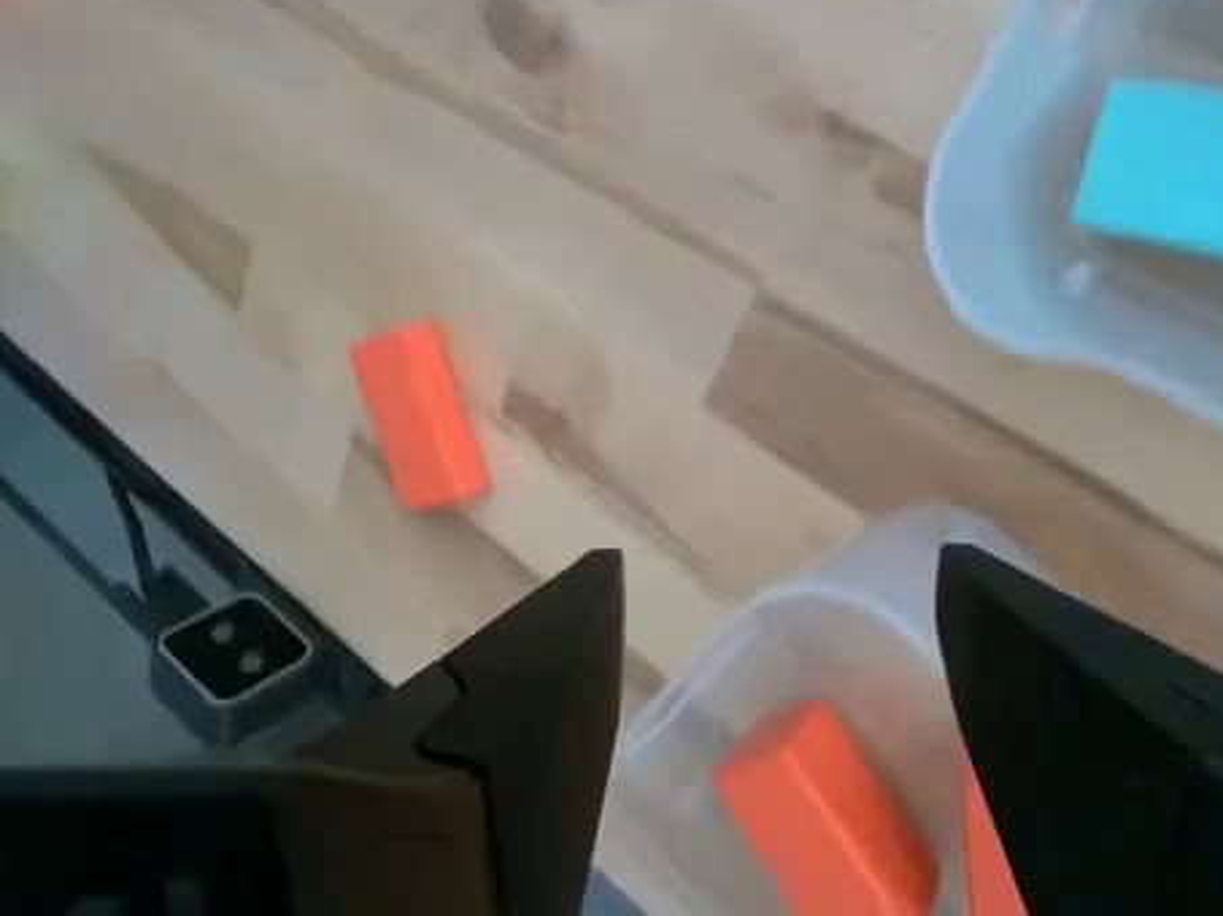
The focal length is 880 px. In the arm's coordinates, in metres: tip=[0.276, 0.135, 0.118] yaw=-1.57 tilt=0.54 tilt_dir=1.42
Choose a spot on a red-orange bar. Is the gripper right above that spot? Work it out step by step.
Red-orange bar: at (436, 466)
Spot straight below the gripper: (1018, 381)
Offset right in the picture ≈ -0.178 m
Offset up in the picture ≈ -0.045 m
Picture right, in the arm's axes = (cos(yaw), sin(yaw)) = (cos(-1.57), sin(-1.57)) = (0.001, -1.000)
Picture up, in the arm's axes = (-sin(yaw), cos(yaw)) = (1.000, 0.001)
Move = offset right * picture right + offset up * picture up = -0.178 * (0.001, -1.000) + (-0.045) * (1.000, 0.001) = (-0.045, 0.178) m
New position = tip + move = (0.276, 0.135) + (-0.045, 0.178) = (0.231, 0.313) m
Distance to move = sqrt((-0.045)^2 + 0.178^2) = 0.184 m
Lined up (within 0.02 m)? 0.184 >= 0.02, so no
